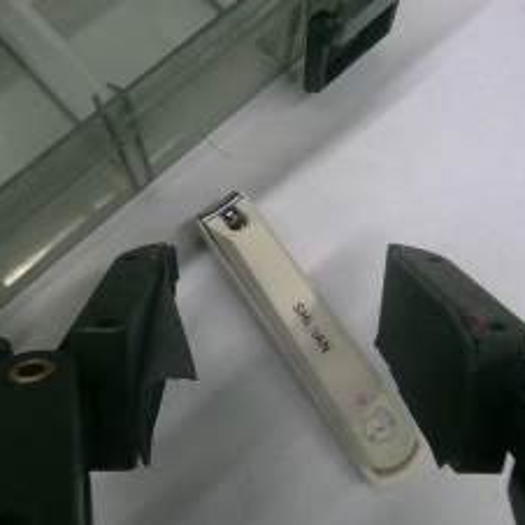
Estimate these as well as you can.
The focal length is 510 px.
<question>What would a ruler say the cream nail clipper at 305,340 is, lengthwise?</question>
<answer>2.8 inches</answer>
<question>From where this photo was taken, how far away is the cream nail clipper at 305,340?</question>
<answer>4.1 inches</answer>
